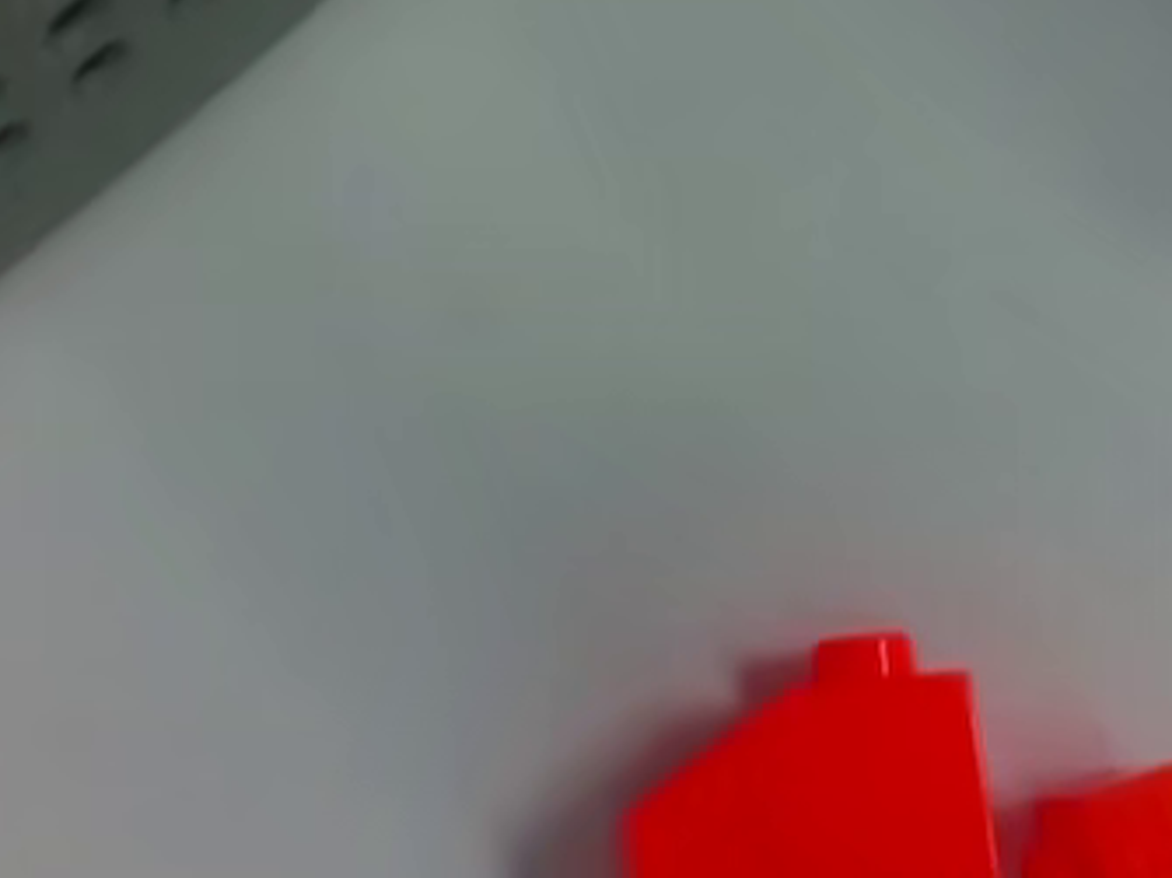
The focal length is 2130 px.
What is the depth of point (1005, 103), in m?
0.213
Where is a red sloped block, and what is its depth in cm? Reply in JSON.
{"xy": [844, 799], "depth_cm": 18.7}
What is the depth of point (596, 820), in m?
0.198
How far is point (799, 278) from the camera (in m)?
0.208
